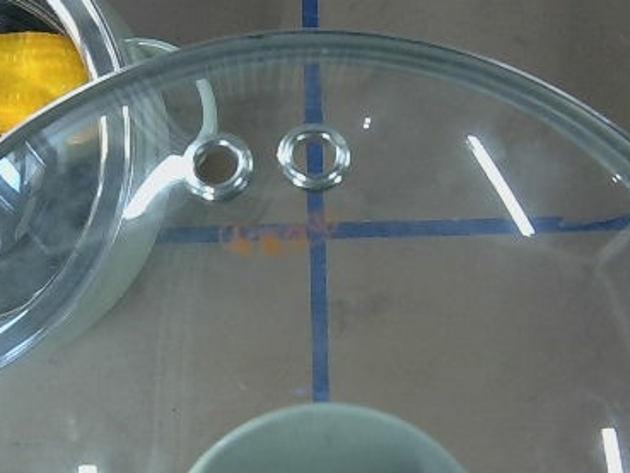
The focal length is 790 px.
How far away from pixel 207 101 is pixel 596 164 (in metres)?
0.099

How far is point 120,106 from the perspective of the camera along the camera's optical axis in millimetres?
194

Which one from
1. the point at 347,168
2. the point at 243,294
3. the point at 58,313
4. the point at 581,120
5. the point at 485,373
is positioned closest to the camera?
the point at 581,120

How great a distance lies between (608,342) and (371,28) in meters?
0.231

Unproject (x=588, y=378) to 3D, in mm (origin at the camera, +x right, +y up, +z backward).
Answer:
(152, -79, -448)

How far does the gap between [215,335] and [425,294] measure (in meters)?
0.150

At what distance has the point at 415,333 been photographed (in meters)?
0.483

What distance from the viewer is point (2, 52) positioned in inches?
15.12

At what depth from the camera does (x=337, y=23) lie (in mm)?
489

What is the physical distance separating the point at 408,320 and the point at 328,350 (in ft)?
0.172

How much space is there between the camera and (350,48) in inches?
7.57

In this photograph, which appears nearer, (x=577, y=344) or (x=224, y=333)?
(x=224, y=333)

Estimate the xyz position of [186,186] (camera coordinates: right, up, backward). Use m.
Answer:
(-0.039, 0.015, -0.239)

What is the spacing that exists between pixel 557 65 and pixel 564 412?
211 mm

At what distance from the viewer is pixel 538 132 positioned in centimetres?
20.1

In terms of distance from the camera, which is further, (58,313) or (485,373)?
(485,373)

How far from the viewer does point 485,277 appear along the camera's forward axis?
481 mm

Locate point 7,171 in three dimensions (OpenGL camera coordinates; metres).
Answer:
(-0.077, 0.016, -0.193)

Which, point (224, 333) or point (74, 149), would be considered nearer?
point (74, 149)

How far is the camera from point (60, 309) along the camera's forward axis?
28.3 centimetres

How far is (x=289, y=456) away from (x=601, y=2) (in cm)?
43.6

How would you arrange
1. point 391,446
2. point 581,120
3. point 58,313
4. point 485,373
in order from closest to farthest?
point 391,446 → point 581,120 → point 58,313 → point 485,373

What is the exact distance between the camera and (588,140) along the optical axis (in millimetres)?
197
